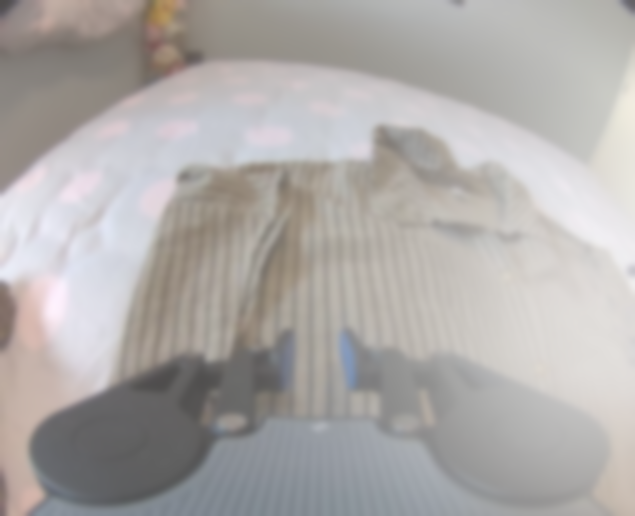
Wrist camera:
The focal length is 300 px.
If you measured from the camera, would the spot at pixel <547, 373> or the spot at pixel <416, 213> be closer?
spot at pixel <547, 373>
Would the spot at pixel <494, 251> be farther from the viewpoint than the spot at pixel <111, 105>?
no
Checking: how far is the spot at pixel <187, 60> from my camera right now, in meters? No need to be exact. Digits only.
1.40
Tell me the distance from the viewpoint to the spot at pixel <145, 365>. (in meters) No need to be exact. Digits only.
0.15
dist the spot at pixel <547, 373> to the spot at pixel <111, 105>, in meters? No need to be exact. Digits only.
1.88
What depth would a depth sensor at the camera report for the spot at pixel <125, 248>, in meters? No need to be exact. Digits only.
0.22
